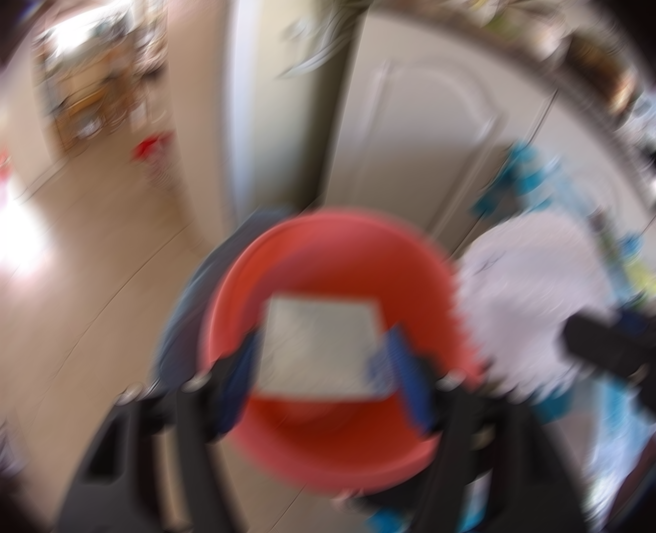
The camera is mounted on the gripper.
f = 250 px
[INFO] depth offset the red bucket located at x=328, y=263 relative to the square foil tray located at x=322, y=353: 15 centimeters
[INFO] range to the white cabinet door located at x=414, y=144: 47 centimeters
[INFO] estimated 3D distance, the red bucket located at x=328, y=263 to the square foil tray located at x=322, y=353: 16 centimeters
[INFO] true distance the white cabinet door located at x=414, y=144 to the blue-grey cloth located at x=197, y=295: 51 centimeters
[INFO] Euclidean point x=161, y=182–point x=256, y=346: 111 centimeters
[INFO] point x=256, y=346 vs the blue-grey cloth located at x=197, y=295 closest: point x=256, y=346
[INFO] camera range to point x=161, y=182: 89 centimeters
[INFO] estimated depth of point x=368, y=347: 12 centimeters
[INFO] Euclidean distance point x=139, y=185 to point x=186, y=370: 121 centimeters
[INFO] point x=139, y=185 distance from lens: 94 centimeters
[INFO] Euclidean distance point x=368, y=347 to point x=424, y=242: 14 centimeters
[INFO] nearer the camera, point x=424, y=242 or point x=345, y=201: point x=424, y=242
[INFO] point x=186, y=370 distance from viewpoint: 17 centimeters
